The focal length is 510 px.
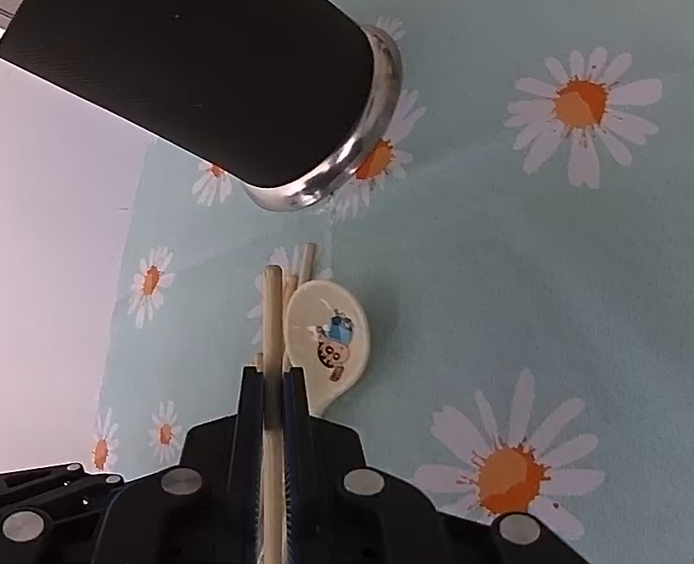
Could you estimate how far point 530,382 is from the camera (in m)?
0.154

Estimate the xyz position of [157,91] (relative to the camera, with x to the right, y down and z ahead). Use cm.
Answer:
(-7.5, -7.7, 18.3)

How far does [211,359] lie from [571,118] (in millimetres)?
212

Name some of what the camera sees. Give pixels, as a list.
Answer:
- chopstick (271,315)

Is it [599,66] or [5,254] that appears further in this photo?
[5,254]

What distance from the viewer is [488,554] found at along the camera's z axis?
0.228 feet

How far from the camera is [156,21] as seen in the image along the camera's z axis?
0.158 m

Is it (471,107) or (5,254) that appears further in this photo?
(5,254)

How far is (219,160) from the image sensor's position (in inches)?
9.33

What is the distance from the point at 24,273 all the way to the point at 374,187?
4.547 feet

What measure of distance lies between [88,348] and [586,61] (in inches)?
59.71

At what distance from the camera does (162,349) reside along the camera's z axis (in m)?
0.301

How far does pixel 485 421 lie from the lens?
6.27 inches

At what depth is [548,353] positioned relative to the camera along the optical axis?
153mm

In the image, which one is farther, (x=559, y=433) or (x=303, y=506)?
(x=559, y=433)

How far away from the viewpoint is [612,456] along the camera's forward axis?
0.128 metres

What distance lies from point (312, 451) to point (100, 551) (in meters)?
0.043

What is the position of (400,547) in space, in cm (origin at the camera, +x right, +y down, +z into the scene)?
(0.9, 3.8, 6.6)
